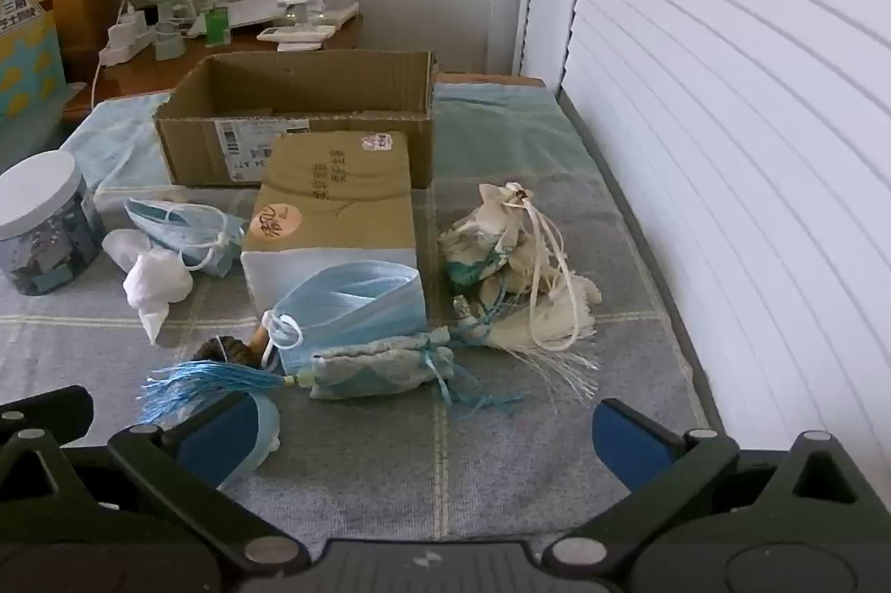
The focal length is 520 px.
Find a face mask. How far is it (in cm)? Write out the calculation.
Pixel: (357, 302)
Edges: (270, 334), (420, 285)
Size in pixels = sqrt((420 - 270)^2 + (334 - 285)^2) = 158 px
True size ≈ 8.0 cm
Depth = focal length * true size / size in pixels = 520 * 8.0 / 158 = 26.3 cm
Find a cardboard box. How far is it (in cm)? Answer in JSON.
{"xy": [205, 154], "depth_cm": 37.8}
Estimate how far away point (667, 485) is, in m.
0.069
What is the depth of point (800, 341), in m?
0.204
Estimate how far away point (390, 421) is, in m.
0.261
